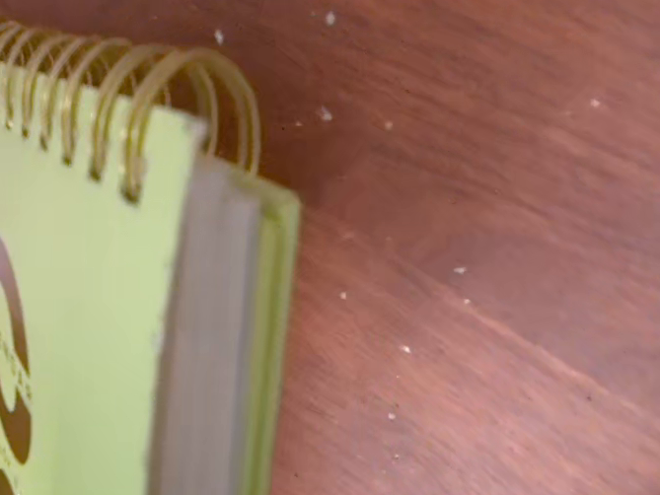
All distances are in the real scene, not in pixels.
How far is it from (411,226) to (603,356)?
4.2 centimetres

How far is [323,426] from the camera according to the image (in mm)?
163

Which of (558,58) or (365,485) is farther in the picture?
(365,485)

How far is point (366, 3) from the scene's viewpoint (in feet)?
0.439

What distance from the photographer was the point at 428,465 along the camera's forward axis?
0.160 meters

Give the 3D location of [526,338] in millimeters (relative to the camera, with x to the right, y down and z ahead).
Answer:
(36, 17, 147)

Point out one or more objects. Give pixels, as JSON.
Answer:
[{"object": "lime green calendar", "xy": [84, 313]}]

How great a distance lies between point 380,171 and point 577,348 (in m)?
0.049

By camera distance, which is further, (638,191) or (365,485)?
(365,485)

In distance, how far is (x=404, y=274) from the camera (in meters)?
0.148

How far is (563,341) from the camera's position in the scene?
0.477 ft

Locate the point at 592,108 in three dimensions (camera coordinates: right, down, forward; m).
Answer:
(0.042, -0.022, 0.132)

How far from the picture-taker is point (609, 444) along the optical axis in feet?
0.492

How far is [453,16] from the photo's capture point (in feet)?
0.433

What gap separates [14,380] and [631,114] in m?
0.114

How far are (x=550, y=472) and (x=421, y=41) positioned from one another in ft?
0.286

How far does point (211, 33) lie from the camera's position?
0.141m
